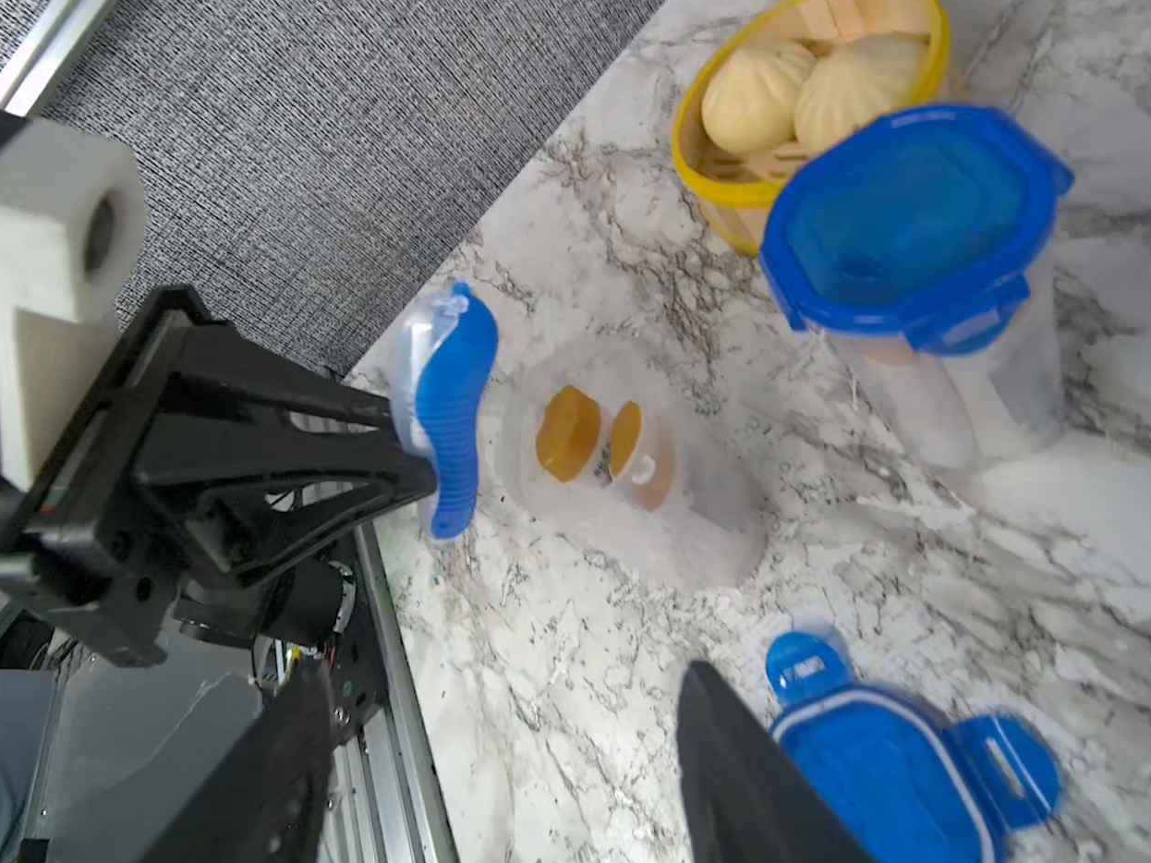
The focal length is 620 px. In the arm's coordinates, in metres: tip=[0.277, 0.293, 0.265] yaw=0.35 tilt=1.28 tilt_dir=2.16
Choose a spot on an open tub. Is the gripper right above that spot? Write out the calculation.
Open tub: at (708, 531)
Going straight down, the gripper lands at: (904, 851)
Gap right in the image ≈ -0.029 m
Gap up in the image ≈ 0.110 m
Image right, in the arm's axes = (cos(yaw), sin(yaw)) = (cos(0.35), sin(0.35)) = (0.939, 0.343)
Image up, in the arm's axes = (-sin(yaw), cos(yaw)) = (-0.343, 0.939)
Move = gap right × image right + gap up × image up = -0.029 × (0.939, 0.343) + 0.110 × (-0.343, 0.939) = (-0.065, 0.093) m
New position = tip + move = (0.277, 0.293) + (-0.065, 0.093) = (0.212, 0.386) m
Length of the move = √((-0.065)² + 0.093²) = 0.113 m
Lined up (within 0.02 m)? 0.113 ≥ 0.02, so no
